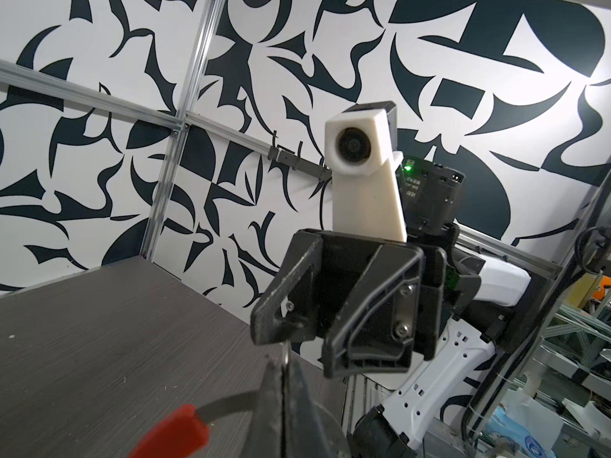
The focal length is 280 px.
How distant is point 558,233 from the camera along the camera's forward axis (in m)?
0.660

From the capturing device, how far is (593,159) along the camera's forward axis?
63.0 cm

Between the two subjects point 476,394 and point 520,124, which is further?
point 476,394

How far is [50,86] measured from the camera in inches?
18.47

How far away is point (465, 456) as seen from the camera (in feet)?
2.267

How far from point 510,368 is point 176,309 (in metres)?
0.809

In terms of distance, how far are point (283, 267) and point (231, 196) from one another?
718 mm

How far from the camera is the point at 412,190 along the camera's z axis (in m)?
0.241

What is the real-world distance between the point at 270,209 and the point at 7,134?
0.569 m

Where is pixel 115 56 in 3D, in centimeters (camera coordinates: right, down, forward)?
(-42.2, -35.6, 57.3)

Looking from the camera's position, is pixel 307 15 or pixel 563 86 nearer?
pixel 563 86

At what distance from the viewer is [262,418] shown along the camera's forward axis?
0.224 feet

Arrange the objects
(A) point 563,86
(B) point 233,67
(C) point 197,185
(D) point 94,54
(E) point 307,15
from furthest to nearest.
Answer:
(C) point 197,185, (B) point 233,67, (E) point 307,15, (A) point 563,86, (D) point 94,54

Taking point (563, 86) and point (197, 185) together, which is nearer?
point (563, 86)

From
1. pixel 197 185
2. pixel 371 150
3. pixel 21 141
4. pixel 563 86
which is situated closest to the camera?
pixel 371 150

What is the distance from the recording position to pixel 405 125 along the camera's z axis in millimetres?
700

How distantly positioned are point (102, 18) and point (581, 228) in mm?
1065

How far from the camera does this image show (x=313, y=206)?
30.53 inches

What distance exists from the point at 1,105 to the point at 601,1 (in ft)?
3.747

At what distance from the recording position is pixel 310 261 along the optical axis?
171 mm

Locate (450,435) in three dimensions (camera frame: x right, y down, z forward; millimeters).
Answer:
(347, 469, 730)

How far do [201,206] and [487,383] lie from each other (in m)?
0.873

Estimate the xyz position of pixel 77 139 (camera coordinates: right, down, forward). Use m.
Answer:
(-0.507, -0.186, 0.574)
